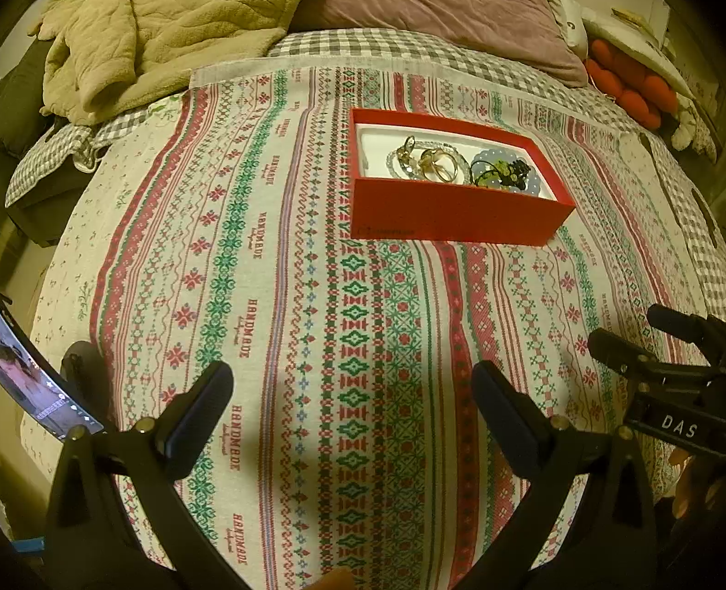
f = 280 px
The depth of the spot at pixel (197, 302) is 0.171 metres.
The difference in camera distance, the spot at pixel (307, 296) minus the spot at pixel (496, 408), is 0.096 metres.
In this image, the depth of the spot at pixel (528, 417) is roughly 0.070 metres.
Between the spot at pixel (241, 113) and the spot at pixel (534, 374), the object deeper in the scene is the spot at pixel (241, 113).
